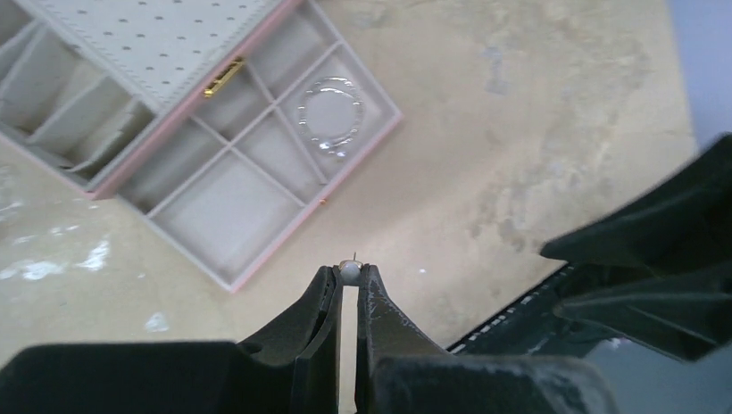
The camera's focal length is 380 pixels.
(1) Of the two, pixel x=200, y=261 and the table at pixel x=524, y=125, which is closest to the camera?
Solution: pixel x=200, y=261
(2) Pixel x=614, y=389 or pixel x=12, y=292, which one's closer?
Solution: pixel x=12, y=292
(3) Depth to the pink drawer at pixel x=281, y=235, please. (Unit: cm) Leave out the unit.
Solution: 32
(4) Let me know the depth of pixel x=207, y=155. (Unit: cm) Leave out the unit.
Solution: 32
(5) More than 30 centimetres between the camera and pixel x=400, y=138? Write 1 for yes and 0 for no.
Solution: 1
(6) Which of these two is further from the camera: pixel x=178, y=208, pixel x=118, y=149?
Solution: pixel x=178, y=208
